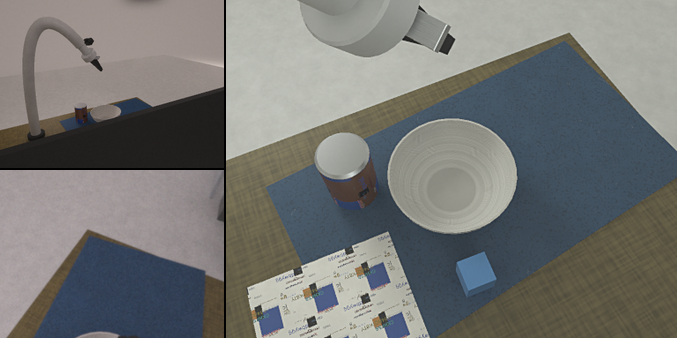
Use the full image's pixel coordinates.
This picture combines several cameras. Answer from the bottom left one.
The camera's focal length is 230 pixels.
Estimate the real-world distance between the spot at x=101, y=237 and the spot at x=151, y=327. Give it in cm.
It comes to 28.8 centimetres.
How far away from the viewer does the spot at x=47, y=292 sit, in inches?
It's 21.0 inches away.
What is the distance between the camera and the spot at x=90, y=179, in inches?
About 85.3 inches from the camera.
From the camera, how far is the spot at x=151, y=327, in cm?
It's roughly 50.3 centimetres from the lens.
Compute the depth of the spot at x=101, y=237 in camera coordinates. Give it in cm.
Around 66.4 centimetres.
